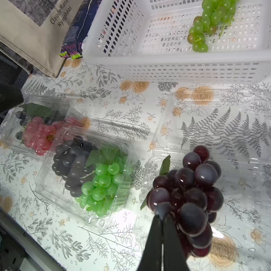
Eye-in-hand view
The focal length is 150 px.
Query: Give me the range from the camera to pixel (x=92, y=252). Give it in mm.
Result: 286 millimeters
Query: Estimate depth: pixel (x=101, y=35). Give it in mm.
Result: 321 millimeters
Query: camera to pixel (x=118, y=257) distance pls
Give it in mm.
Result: 261 millimeters
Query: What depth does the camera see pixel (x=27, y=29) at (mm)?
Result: 476 millimeters
